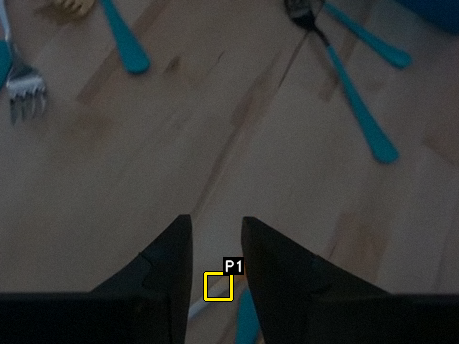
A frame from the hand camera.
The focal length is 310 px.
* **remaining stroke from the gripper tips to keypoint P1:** 8 cm.
